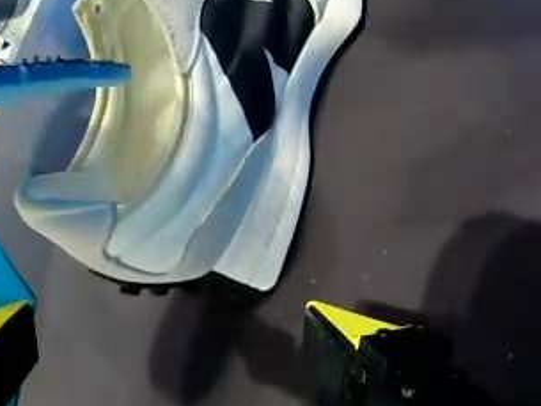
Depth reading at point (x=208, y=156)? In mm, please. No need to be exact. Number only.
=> 143
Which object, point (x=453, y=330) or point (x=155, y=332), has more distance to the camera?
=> point (x=155, y=332)
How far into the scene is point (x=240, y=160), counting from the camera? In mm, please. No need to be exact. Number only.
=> 156
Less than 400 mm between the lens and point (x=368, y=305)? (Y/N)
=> Y
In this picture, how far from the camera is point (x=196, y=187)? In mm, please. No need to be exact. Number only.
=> 143
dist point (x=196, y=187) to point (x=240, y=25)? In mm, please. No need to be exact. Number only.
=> 73
